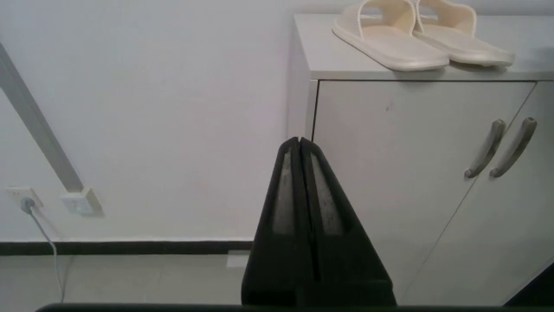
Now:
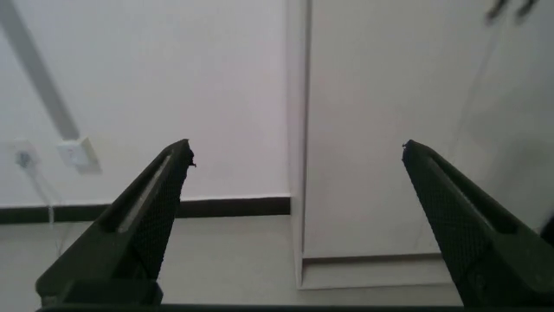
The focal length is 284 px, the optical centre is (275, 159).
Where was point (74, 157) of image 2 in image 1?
[79, 207]
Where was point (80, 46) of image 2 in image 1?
[87, 117]
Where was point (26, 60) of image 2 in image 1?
[33, 129]
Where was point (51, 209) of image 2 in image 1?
[54, 244]
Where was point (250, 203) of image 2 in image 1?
[244, 243]
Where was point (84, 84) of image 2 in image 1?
[89, 148]
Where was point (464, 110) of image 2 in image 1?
[440, 230]
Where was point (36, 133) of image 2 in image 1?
[41, 184]
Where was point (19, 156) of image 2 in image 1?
[24, 203]
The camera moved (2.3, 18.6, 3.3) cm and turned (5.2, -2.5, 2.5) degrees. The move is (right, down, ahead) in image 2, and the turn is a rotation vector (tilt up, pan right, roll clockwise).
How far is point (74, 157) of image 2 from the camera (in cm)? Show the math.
In image 1: (79, 207)
Lens distortion: small
Without the rotation = (79, 207) rotated by (-5.2, 2.5, -2.5) degrees = (96, 240)
Disparity in y = 240 - 157 = 83 px
Pixels from centre = 240 - 159 = 81 px
Depth = (focal length × move down - pixels from centre × move ahead) / disparity = (284 × 18.6 - 81 × 3.3) / 83 = (5282.4 - 267.3) / 83 = 5015.1 / 83 = 60.4 cm
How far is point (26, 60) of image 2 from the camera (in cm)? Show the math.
In image 1: (33, 129)
Lens distortion: small
Without the rotation = (33, 129) rotated by (-5.2, 2.5, -2.5) degrees = (54, 165)
Disparity in y = 165 - 60 = 105 px
Pixels from centre = 165 - 159 = 6 px
Depth = (focal length × move down - pixels from centre × move ahead) / disparity = (284 × 18.6 - 6 × 3.3) / 105 = (5282.4 - 19.8) / 105 = 5262.6 / 105 = 50.1 cm
